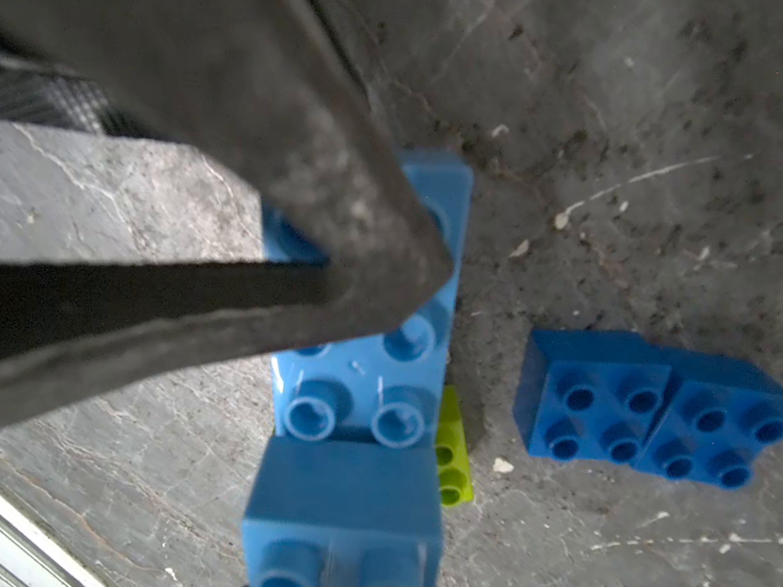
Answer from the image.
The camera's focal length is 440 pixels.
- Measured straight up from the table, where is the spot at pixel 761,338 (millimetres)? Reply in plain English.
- It's 0 mm up.
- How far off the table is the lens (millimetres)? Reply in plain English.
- It's 124 mm up.
